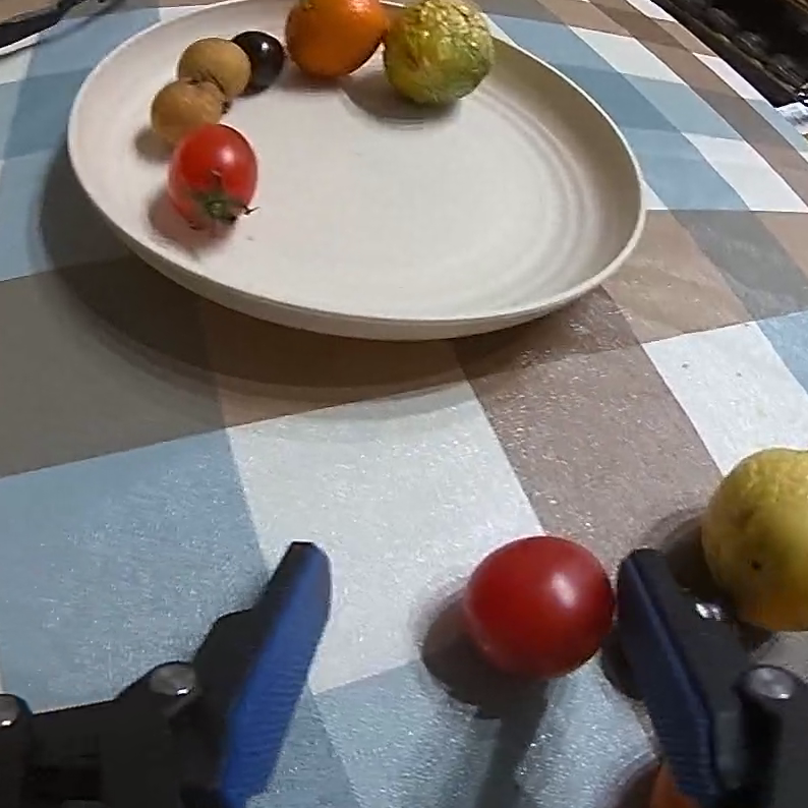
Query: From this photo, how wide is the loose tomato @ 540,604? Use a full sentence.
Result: The loose tomato @ 540,604 has a width of 0.030 meters.
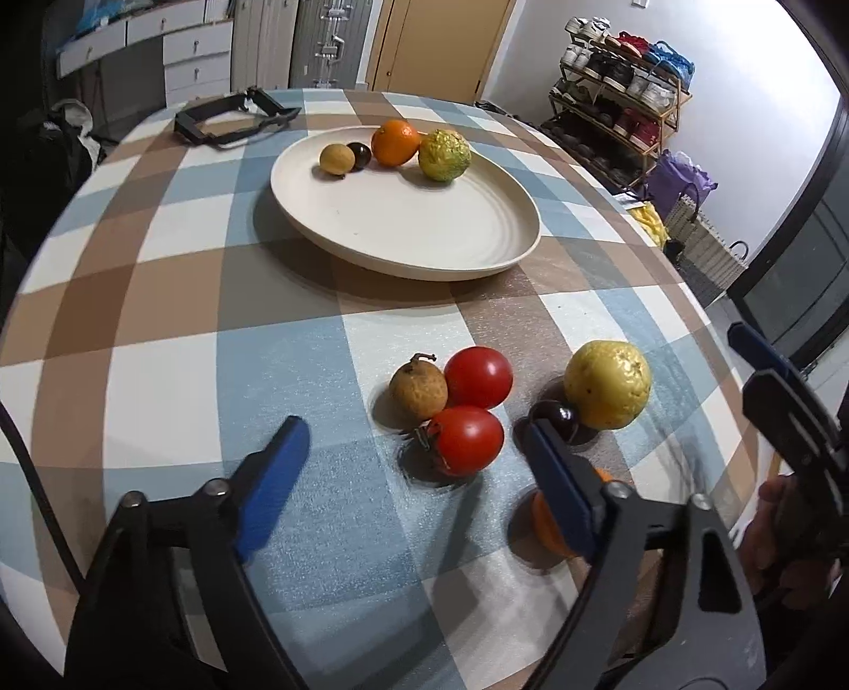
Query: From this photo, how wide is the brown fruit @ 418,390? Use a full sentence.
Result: The brown fruit @ 418,390 has a width of 0.023 meters.
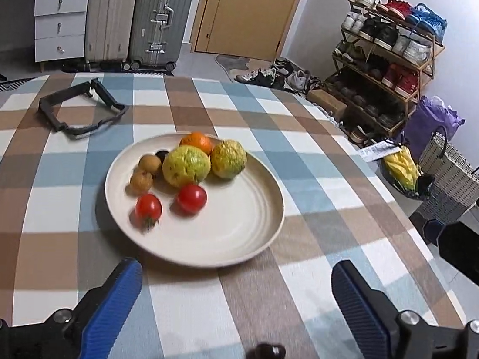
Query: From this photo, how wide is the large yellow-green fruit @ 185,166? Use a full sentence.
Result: The large yellow-green fruit @ 185,166 has a width of 0.047 meters.
